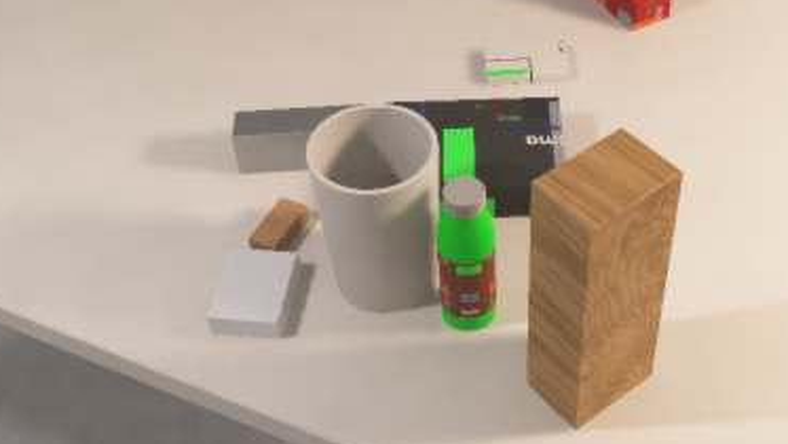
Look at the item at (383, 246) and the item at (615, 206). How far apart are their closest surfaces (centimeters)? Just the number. 10.6
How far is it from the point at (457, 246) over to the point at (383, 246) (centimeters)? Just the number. 5.7
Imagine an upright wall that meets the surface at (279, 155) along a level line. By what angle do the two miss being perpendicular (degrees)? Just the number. 90
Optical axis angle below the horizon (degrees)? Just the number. 47
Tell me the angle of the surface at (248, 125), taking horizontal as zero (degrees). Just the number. 2
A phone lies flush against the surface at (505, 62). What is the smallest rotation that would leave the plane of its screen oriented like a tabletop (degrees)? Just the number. 0
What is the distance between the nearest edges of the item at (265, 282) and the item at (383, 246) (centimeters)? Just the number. 2.9
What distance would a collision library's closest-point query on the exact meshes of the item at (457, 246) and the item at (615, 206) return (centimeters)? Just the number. 6.0
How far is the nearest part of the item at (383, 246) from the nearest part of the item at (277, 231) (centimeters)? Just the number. 4.6
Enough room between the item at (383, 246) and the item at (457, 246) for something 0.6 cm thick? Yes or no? Yes
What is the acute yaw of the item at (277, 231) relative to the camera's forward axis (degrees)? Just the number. 32
